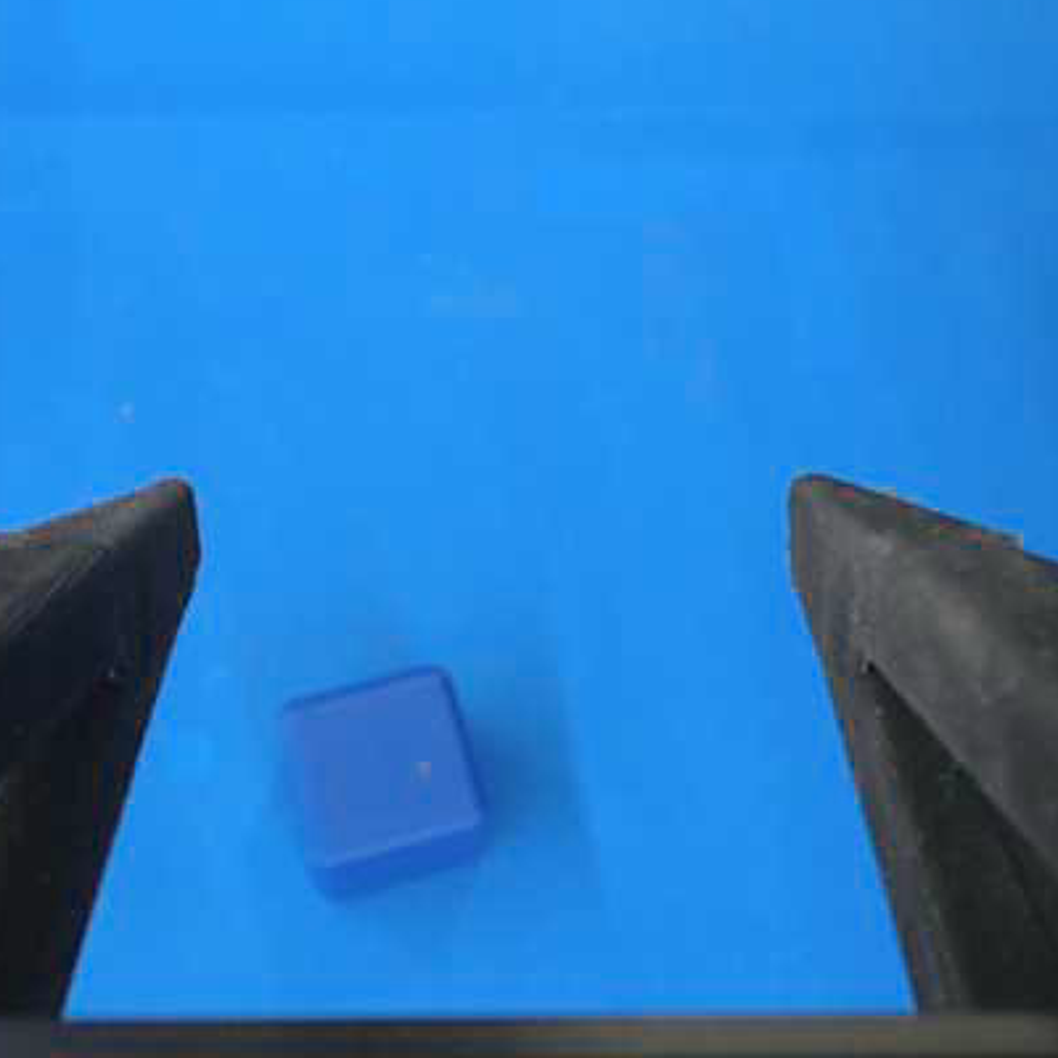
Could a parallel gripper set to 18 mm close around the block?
no
